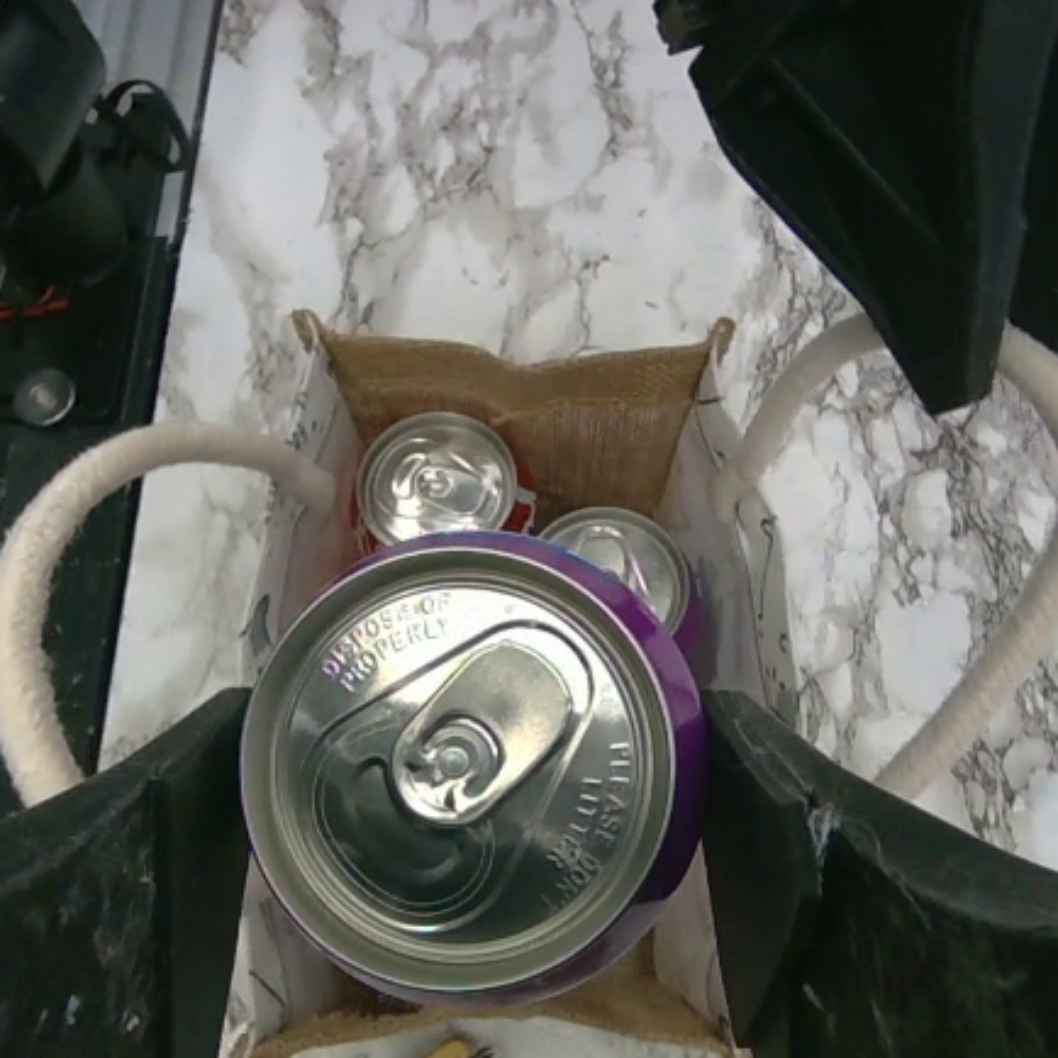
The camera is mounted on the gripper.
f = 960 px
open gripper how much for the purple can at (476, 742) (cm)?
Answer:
5.8cm
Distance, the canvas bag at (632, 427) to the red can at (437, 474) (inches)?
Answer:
2.7in
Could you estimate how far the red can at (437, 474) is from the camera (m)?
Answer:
0.323m
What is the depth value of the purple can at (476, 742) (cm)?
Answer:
11.8cm
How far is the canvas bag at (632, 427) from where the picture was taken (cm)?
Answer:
32.8cm
